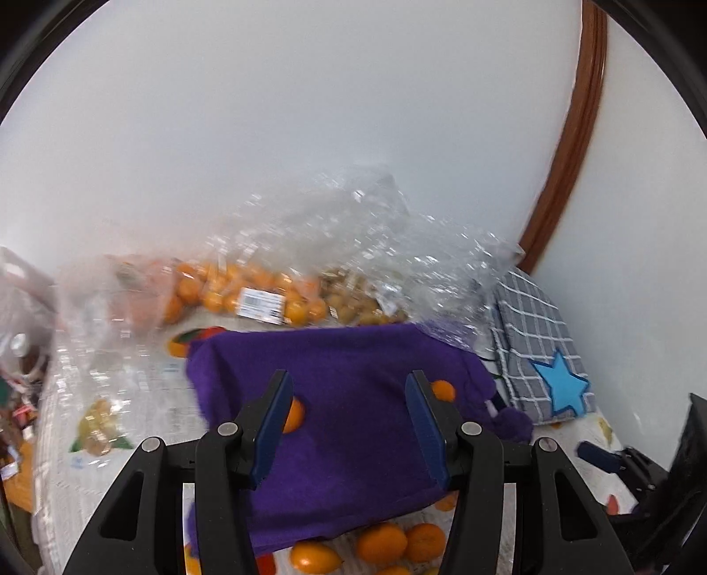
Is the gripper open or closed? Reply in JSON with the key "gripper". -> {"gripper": "open"}
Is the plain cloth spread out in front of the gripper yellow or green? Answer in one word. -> Purple
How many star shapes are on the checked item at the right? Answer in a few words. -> One star
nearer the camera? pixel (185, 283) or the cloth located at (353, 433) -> the cloth located at (353, 433)
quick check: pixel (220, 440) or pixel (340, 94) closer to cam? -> pixel (220, 440)
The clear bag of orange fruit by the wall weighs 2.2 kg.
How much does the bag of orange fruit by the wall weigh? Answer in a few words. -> 2.2 kg
